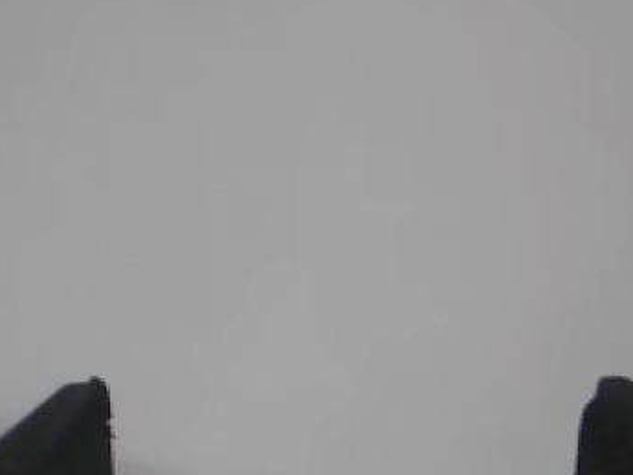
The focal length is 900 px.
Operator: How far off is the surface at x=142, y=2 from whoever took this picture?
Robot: approx. 0.545 m
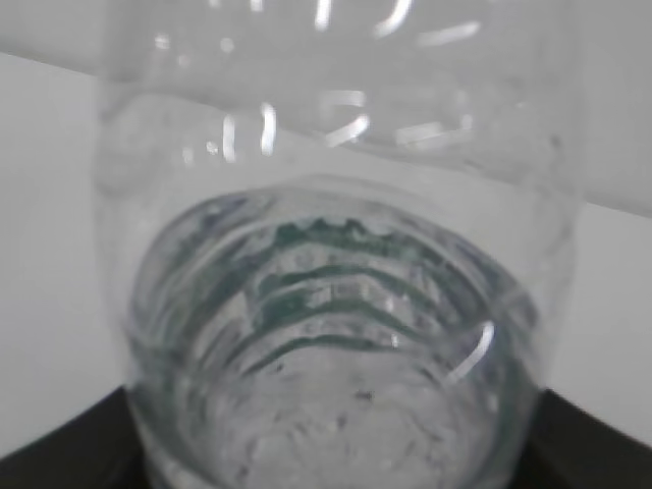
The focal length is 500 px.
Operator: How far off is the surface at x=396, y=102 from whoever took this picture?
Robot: approx. 0.438 m
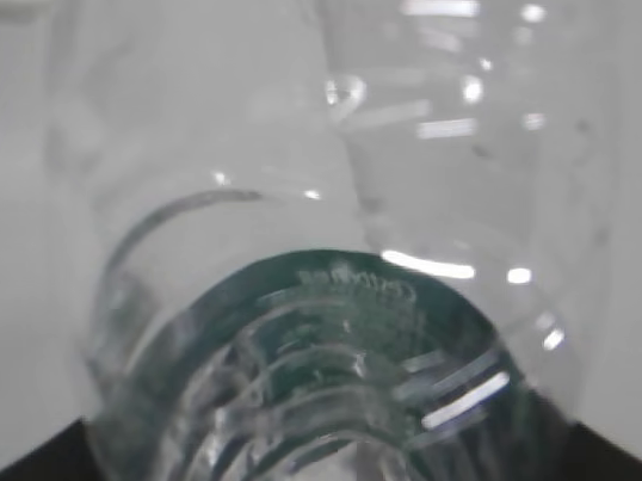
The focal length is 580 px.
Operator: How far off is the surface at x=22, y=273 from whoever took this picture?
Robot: approx. 0.269 m
